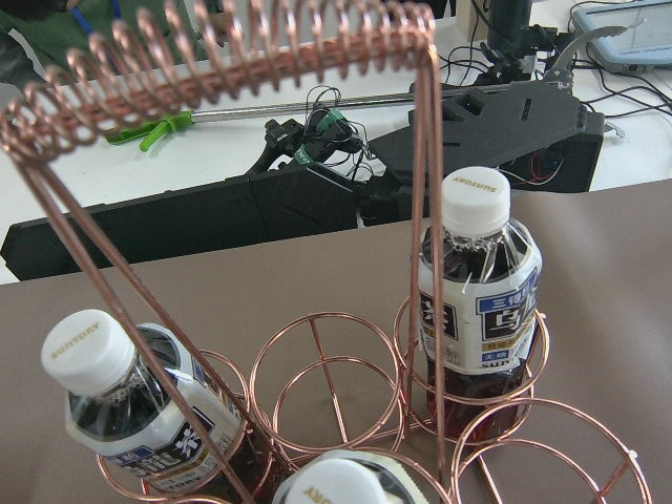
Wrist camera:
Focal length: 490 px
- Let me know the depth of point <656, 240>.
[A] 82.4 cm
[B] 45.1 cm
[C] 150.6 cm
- [B]
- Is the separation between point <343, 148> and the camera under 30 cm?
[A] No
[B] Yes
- [A]
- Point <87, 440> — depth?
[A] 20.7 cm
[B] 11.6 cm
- [A]
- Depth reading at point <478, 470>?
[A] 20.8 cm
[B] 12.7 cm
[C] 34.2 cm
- [C]
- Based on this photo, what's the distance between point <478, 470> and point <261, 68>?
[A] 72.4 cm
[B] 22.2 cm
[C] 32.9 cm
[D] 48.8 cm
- [C]
